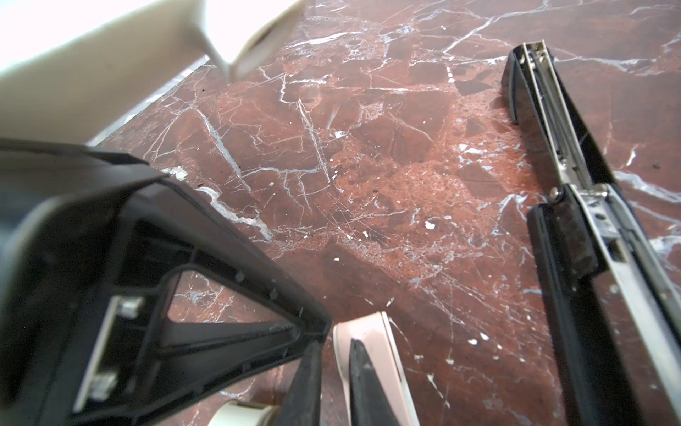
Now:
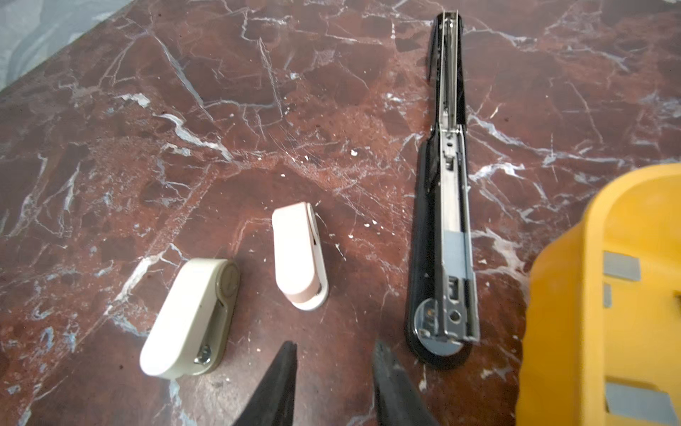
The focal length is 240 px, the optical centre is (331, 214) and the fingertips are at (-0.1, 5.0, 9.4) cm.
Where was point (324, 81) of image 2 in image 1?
[375, 137]
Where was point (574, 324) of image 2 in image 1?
out of view
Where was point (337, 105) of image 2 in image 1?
[396, 164]
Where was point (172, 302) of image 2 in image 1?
out of view
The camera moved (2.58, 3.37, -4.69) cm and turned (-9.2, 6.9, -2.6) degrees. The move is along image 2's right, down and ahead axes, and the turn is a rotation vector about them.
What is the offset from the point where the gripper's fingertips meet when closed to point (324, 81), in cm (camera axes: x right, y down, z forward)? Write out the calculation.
In image 1: (375, 137)
Lens distortion: small
Corrected for the turn = (375, 137) rotated by (9.2, -6.9, 2.6) degrees = (352, 95)
Disparity in x = 352 - 324 = 28 px
Pixels from centre = 352 - 331 = 21 px
Depth = (focal length * move right - pixels from centre * move ahead) / disparity = (240 * 2.58 - 21 * (-4.69)) / 28 = (619.2 - (-98.49)) / 28 = 717.69 / 28 = 25.6 cm
Right of the camera ≈ -0.8 cm
Down from the camera ≈ -13.3 cm
Offset = (right, down, depth) - fingertips = (-0.8, -13.3, 25.6) - (-0.1, 5.0, 9.4) = (-0.7, -18.3, 16.2) cm
Between the fingers? no
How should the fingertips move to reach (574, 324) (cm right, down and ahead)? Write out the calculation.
In image 1: out of view, so can't triangulate
Estimated depth ≈ 9.1 cm
Right of the camera ≈ 9.3 cm
Down from the camera ≈ 3.9 cm
Offset = (right, down, depth) - fingertips = (9.3, 3.9, 9.1) - (-0.1, 5.0, 9.4) = (9.4, -1.1, -0.3) cm
Between the fingers? no
